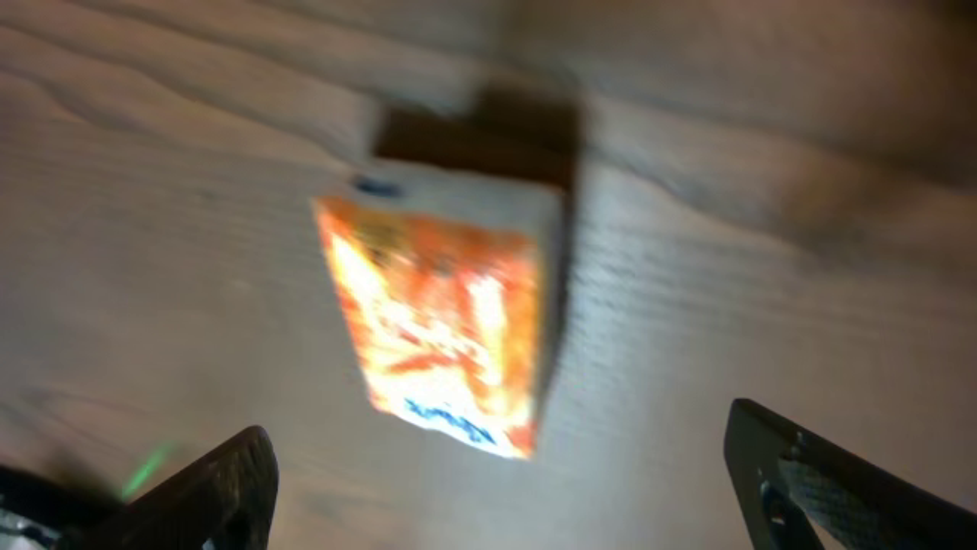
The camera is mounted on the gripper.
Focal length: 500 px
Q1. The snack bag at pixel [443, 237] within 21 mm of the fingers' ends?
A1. Nope.

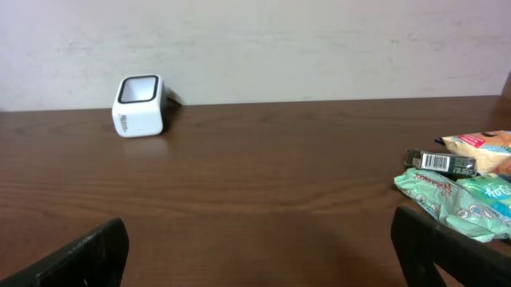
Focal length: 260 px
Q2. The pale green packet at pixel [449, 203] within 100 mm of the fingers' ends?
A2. Nope.

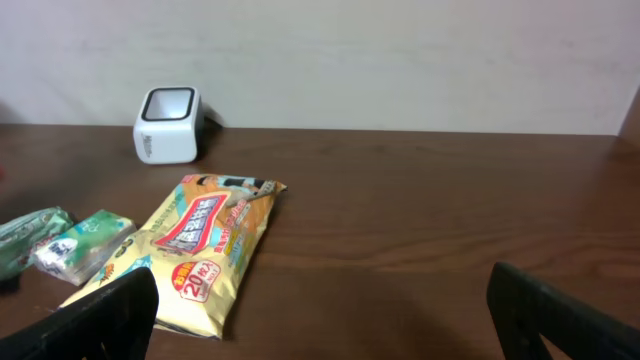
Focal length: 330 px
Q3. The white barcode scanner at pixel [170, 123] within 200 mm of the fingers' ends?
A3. Nope.

